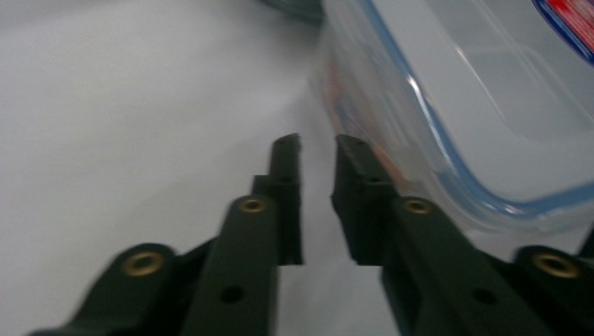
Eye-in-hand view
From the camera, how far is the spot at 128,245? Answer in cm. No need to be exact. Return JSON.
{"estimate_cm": 12}

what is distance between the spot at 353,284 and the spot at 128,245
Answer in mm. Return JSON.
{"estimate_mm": 92}

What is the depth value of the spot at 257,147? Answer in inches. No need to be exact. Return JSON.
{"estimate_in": 6}

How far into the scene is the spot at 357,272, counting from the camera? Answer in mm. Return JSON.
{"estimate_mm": 131}

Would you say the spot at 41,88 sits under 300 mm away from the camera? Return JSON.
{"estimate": true}

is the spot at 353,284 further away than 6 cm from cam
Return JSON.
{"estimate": true}

